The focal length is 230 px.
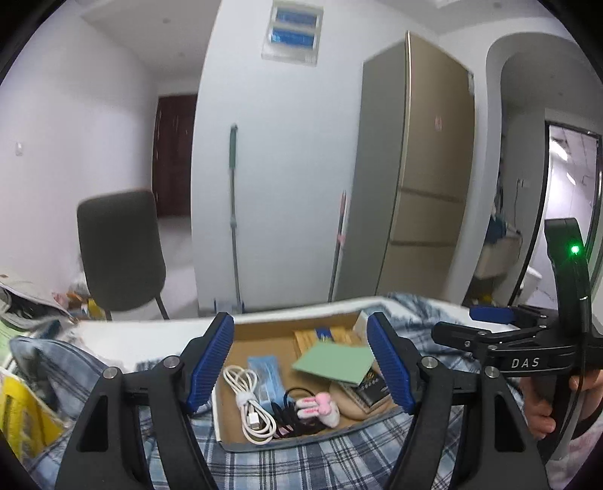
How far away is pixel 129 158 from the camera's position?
2.224 m

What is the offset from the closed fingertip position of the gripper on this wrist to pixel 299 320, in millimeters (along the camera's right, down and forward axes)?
(-3, 68, 218)

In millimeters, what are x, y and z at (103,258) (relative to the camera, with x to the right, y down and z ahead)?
(-782, 14, 664)

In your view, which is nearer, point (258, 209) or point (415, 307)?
point (415, 307)

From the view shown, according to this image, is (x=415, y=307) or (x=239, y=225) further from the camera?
(x=239, y=225)

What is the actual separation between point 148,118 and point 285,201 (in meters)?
3.107

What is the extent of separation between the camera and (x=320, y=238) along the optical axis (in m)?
1.461

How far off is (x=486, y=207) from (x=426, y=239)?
716 millimetres

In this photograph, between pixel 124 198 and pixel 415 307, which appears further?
pixel 124 198

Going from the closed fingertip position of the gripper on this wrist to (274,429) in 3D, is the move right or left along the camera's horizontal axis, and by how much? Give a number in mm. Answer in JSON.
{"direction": "left", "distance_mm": 25}

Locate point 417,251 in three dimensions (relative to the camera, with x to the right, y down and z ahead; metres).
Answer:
(0.588, -0.016, 1.070)

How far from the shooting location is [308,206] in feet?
4.450

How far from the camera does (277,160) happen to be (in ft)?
3.972

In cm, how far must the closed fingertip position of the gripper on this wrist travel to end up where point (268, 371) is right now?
17.2

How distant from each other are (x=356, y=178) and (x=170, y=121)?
133.06 inches

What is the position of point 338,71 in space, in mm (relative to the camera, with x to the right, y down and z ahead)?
(225, -1099, 1062)

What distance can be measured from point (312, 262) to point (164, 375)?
1.451 m

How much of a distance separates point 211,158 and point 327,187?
0.691m

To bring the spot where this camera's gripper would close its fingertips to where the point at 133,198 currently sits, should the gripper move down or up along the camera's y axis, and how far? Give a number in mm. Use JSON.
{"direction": "up", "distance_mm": 243}

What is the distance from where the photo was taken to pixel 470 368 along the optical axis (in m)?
0.292

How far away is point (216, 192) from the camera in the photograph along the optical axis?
46.73 inches

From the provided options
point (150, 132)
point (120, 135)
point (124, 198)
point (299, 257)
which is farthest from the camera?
point (150, 132)

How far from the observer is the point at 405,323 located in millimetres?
388

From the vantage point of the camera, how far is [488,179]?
1123 millimetres

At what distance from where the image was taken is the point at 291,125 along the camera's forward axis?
115.0 cm

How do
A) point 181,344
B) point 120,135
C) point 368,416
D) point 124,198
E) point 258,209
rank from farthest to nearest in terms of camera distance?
point 120,135 → point 258,209 → point 124,198 → point 181,344 → point 368,416

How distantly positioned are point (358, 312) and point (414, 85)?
0.999 metres
